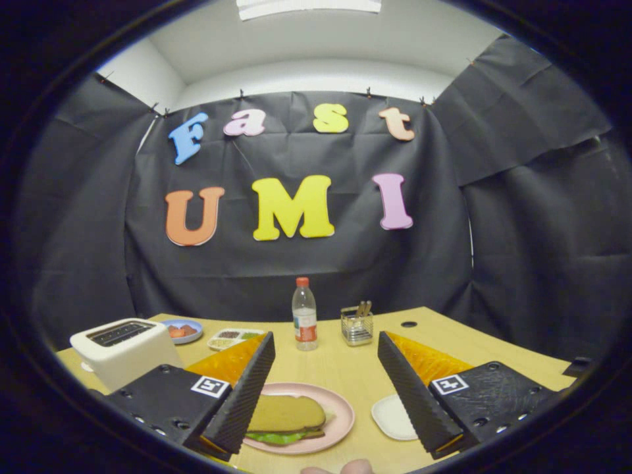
Of the spot at x=411, y=130 and the spot at x=464, y=335, the lower depth value goes to the spot at x=464, y=335.
The spot at x=264, y=93 is at a depth of 981 mm.
The estimated distance from the spot at x=264, y=93 to the spot at x=464, y=335 is 1611 mm.
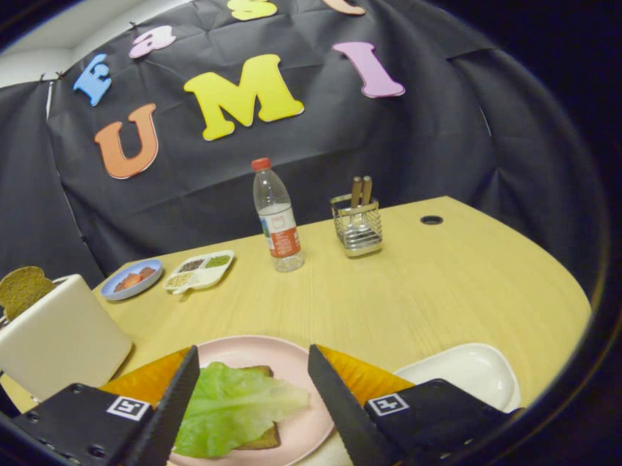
Of the spot at x=146, y=163 and the spot at x=327, y=318, the lower depth value goes to the spot at x=327, y=318.
The spot at x=395, y=274 is at a depth of 350 mm.
The estimated distance from the spot at x=146, y=163 to the spot at x=137, y=348 is 754 mm.
